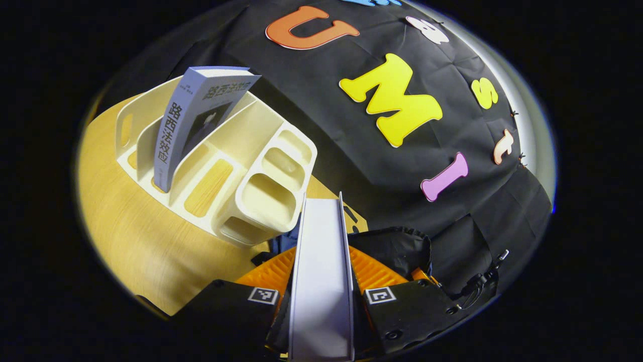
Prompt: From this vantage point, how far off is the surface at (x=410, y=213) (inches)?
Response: about 27.6 in

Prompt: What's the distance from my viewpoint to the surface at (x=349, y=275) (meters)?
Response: about 0.088 m

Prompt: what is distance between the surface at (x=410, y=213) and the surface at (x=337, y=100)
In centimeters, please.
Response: about 66.9 cm

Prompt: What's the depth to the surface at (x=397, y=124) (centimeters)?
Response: about 51.0 cm

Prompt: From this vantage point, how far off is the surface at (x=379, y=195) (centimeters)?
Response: about 71.5 cm

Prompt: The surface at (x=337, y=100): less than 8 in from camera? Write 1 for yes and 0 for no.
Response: 0

